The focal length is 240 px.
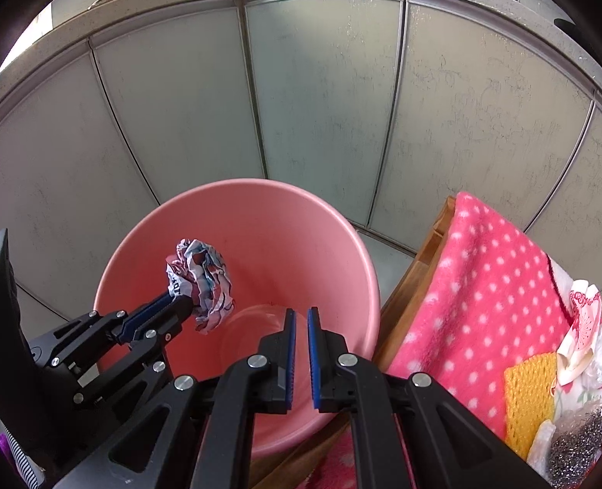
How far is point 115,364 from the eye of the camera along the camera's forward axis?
0.258ft

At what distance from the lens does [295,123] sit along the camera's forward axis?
1.839 feet

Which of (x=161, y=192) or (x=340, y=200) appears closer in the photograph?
(x=161, y=192)

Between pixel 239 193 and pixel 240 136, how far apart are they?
0.470m

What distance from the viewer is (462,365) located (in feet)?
0.343

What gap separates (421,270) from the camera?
22.9cm

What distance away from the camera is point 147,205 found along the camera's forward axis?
0.436 m

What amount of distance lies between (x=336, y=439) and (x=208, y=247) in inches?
6.09

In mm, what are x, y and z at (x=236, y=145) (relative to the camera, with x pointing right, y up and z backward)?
(-178, 273, -599)

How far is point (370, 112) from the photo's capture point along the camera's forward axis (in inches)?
17.09

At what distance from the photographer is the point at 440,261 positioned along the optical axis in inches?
5.29

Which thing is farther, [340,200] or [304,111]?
[340,200]

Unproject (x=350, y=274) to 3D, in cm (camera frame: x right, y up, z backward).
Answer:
(3.6, -2.2, -17.1)

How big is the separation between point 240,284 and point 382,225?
0.488 metres

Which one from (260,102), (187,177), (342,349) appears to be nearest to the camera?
(342,349)

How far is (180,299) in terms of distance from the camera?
0.144m

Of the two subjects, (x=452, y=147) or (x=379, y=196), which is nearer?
(x=452, y=147)

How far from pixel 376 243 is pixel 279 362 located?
0.679 meters

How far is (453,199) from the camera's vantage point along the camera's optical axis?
0.183 meters

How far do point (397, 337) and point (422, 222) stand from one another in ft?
1.717

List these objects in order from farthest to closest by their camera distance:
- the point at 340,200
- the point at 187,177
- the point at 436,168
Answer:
1. the point at 340,200
2. the point at 187,177
3. the point at 436,168

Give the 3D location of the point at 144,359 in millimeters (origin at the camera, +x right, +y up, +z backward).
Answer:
(-80, -57, -91)

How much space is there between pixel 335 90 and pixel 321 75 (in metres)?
0.048
